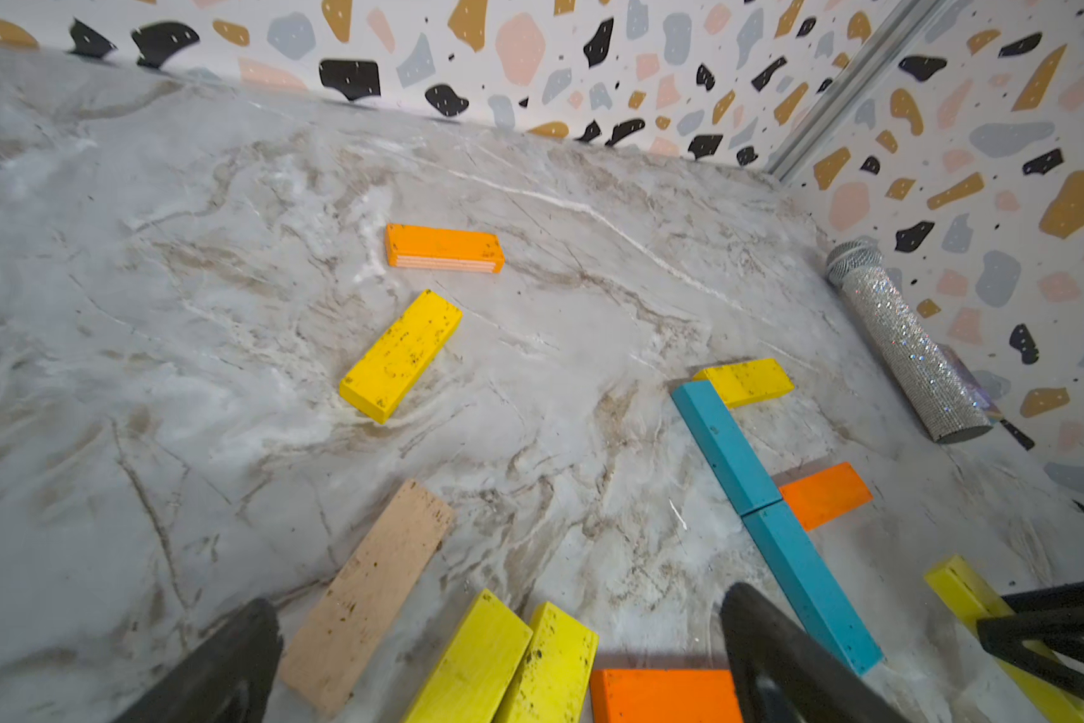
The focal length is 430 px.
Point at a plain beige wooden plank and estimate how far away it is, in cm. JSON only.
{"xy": [333, 646], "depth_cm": 16.7}
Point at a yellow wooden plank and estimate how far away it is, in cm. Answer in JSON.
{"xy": [451, 712], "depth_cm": 16.7}
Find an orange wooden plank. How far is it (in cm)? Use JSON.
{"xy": [830, 493], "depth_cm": 29.8}
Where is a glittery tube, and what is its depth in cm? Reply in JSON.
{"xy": [953, 416], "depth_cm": 38.2}
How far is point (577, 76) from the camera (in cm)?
47.6
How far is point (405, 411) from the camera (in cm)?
24.4
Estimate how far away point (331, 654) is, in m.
0.165
